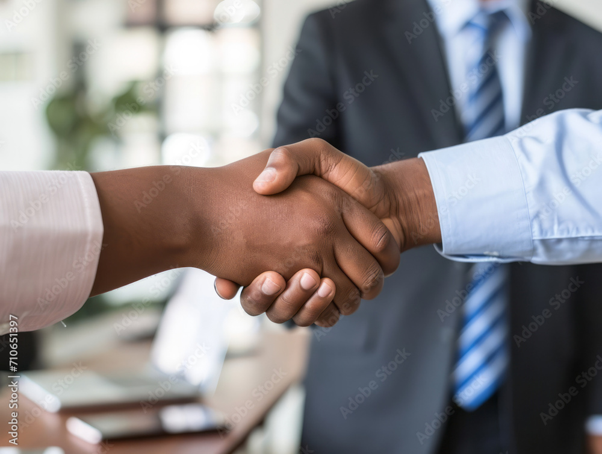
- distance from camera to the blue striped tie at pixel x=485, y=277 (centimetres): 91.3
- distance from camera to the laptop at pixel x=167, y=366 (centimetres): 105.2
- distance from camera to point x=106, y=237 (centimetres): 68.2
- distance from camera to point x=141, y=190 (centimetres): 71.4
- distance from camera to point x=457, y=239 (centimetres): 79.4
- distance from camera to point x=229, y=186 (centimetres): 77.8
